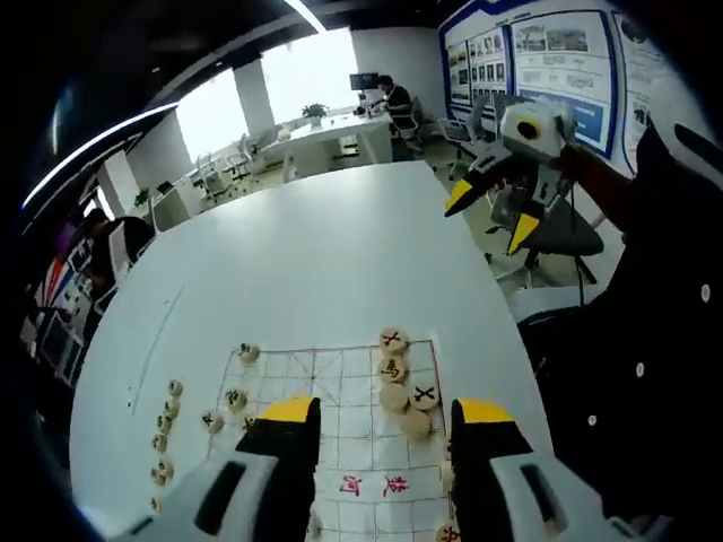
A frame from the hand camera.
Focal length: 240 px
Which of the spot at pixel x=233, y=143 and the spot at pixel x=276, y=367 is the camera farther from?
The spot at pixel x=233, y=143.
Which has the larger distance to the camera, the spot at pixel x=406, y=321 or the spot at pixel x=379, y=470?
The spot at pixel x=406, y=321.
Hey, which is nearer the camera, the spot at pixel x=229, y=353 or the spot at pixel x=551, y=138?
The spot at pixel x=551, y=138.
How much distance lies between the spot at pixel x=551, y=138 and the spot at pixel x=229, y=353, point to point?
Around 17.6 inches.
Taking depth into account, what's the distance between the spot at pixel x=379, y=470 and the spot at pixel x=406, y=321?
Around 6.2 inches.
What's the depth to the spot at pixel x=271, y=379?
Around 8.9 inches.
